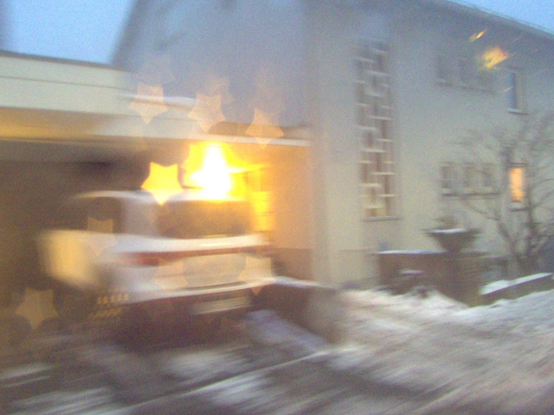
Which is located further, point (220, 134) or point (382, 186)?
point (382, 186)

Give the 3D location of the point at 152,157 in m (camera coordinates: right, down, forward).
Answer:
(-2.34, -0.91, 9.11)

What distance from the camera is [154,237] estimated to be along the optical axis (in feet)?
16.2

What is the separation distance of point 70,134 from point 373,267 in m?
7.22

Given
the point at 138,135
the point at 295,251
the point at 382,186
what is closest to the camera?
the point at 138,135

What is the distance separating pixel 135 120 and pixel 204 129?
1.67 m

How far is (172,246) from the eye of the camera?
4.92 meters

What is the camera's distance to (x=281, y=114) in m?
11.2

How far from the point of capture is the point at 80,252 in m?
6.20

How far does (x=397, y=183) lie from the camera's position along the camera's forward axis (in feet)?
40.8

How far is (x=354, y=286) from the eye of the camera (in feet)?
36.4

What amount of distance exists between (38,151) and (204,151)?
11.5ft

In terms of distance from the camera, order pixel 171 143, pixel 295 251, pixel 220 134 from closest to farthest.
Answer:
pixel 171 143, pixel 220 134, pixel 295 251

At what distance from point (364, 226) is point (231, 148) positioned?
342cm

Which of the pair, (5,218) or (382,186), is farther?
(382,186)

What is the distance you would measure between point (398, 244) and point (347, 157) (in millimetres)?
2433

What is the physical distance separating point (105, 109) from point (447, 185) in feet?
33.7

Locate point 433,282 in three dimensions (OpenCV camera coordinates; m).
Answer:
(2.66, 1.26, 9.17)

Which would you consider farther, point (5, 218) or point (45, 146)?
point (5, 218)

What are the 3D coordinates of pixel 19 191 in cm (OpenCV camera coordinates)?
(-484, -30, 872)

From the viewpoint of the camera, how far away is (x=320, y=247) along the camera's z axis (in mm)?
10573

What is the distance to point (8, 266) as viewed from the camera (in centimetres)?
852

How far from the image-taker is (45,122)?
5.91 meters
